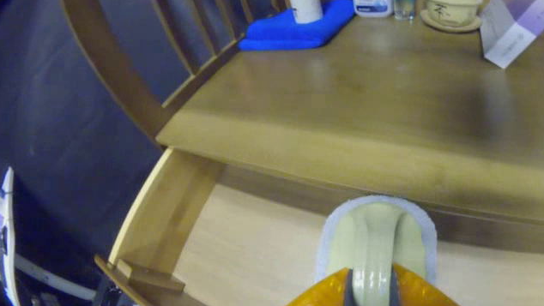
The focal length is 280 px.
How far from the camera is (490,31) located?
21.6 cm

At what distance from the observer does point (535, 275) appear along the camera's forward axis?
154 millimetres

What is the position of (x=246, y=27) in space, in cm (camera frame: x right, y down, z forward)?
(-5.7, -22.3, 39.7)

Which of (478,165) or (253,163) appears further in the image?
(253,163)

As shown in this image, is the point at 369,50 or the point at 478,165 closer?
the point at 478,165

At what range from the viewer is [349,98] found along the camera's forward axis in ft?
0.815

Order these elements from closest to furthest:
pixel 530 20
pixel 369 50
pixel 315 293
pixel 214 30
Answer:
pixel 315 293
pixel 530 20
pixel 369 50
pixel 214 30

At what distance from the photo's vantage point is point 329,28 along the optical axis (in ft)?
1.109

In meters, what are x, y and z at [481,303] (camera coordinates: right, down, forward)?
(0.183, 0.173, 0.168)

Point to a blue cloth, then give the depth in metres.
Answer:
(293,32), 0.343 metres

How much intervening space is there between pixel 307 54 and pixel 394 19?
15.8 cm

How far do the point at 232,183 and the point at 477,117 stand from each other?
311 mm

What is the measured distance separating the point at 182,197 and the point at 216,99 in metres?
0.141

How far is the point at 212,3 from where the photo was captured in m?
0.333

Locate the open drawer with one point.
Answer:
[246, 250]

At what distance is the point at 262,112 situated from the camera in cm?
27.6

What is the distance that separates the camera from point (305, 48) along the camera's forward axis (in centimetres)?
33.7

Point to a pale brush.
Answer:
(375, 250)

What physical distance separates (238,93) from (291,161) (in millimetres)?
137

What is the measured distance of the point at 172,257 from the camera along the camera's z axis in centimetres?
32.1

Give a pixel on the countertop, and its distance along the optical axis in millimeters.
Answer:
[410,105], 217 millimeters
